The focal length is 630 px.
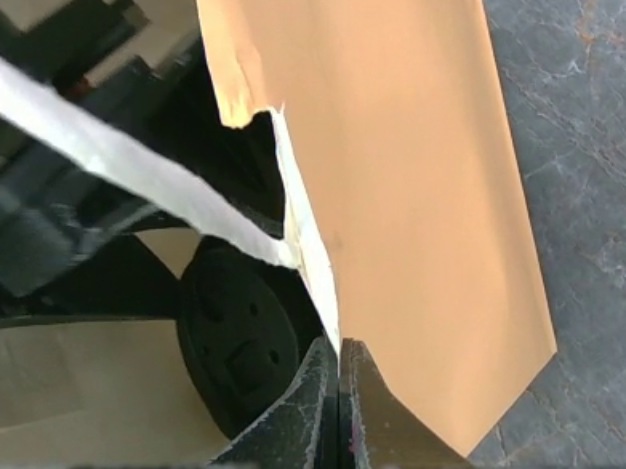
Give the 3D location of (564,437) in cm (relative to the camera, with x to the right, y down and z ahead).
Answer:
(15.0, 12.1, 35.9)

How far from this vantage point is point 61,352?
0.718 feet

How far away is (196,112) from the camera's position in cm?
16.0

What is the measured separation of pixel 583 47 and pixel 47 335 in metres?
0.343

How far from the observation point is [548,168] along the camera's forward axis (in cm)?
38.1

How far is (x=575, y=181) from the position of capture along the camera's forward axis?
376 millimetres

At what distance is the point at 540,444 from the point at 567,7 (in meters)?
0.271

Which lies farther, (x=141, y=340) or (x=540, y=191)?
(x=540, y=191)

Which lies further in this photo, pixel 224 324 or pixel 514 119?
pixel 514 119

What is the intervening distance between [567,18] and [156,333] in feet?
1.031

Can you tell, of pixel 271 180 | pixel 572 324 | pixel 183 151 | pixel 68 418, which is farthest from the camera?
pixel 572 324

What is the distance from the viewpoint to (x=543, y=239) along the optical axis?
376mm

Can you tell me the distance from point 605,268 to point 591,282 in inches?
0.48

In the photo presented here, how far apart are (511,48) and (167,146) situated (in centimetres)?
31.0

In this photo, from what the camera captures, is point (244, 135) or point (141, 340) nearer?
point (244, 135)

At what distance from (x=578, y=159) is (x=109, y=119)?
1.062 feet

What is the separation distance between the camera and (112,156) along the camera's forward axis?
122 millimetres

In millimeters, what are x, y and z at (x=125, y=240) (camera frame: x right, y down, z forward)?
(-67, 3, 230)

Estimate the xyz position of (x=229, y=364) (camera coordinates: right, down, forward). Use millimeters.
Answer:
(-31, 49, 235)

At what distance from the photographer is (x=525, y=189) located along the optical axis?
15.08 inches

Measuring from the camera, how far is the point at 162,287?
237 millimetres

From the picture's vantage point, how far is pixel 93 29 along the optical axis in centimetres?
15.4

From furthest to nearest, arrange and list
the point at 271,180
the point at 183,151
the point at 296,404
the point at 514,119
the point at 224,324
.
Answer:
the point at 514,119 > the point at 224,324 > the point at 271,180 > the point at 183,151 > the point at 296,404
